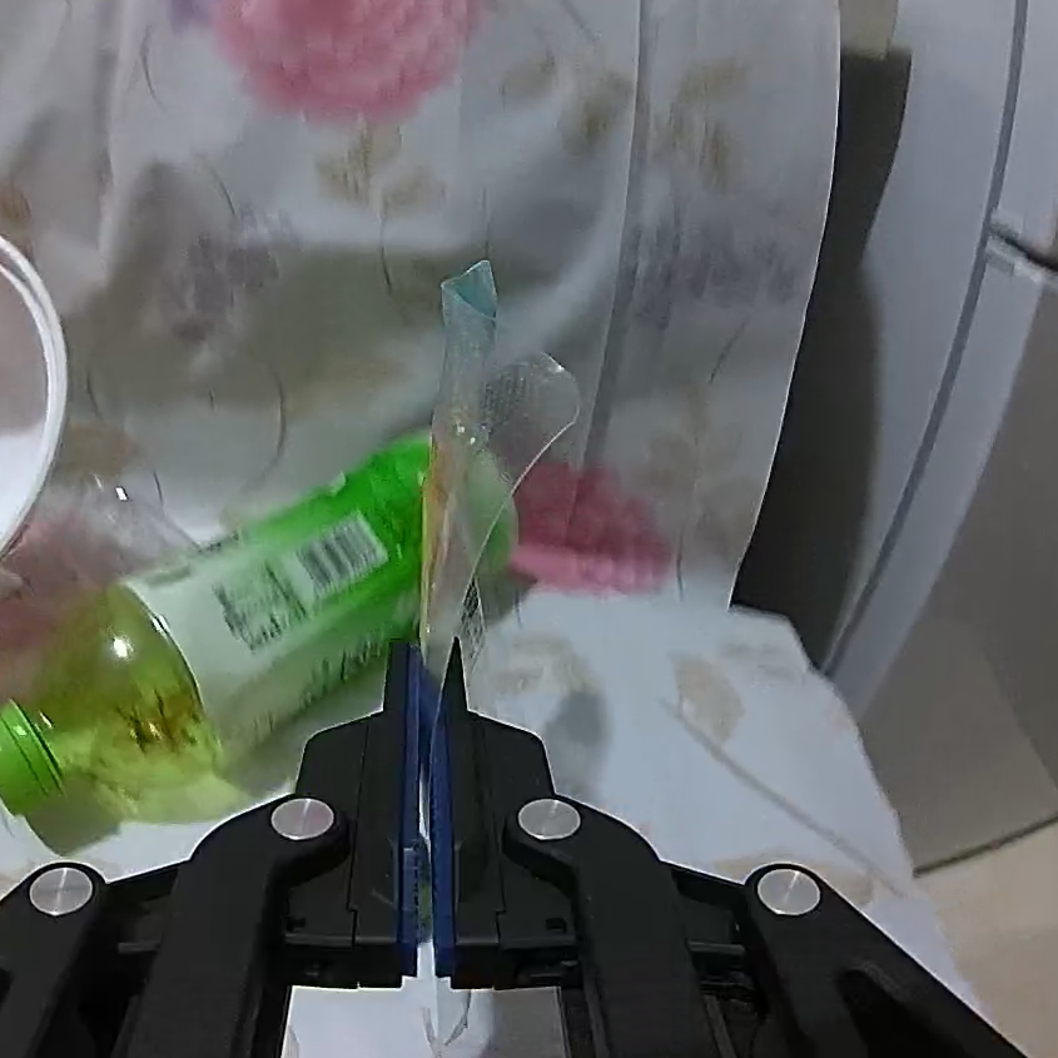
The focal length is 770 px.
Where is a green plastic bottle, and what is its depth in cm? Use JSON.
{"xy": [184, 662], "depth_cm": 20.6}
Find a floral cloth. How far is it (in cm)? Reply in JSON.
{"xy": [268, 64], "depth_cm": 27.6}
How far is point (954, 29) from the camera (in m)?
0.296
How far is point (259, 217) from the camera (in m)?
0.295
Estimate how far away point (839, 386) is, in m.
0.466
